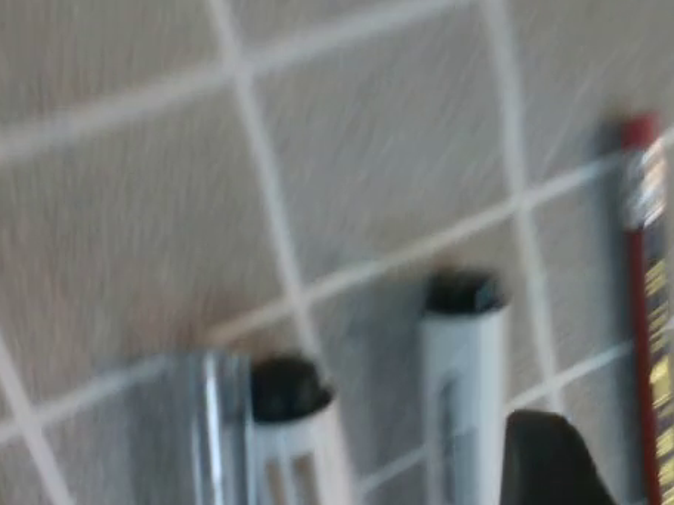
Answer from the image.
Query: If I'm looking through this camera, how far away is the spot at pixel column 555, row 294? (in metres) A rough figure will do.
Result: 0.20
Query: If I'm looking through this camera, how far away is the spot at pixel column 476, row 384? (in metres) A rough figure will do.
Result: 0.18
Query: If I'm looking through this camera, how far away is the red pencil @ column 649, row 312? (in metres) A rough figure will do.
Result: 0.20
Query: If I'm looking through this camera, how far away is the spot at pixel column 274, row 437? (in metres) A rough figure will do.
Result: 0.16
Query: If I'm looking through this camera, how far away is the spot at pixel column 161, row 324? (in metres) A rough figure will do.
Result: 0.17
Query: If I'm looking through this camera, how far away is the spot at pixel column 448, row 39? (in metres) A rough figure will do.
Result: 0.18
